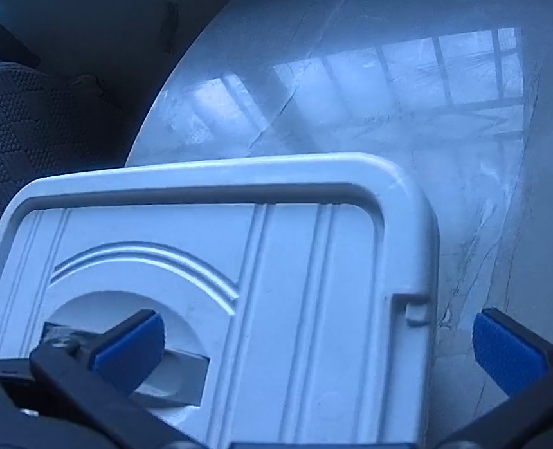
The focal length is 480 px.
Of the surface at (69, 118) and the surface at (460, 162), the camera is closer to the surface at (460, 162).
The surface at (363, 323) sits 19.1 cm from the camera.
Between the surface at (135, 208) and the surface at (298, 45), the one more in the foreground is the surface at (135, 208).
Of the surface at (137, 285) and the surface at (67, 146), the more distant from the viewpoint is the surface at (67, 146).
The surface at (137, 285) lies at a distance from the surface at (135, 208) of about 5.2 cm.
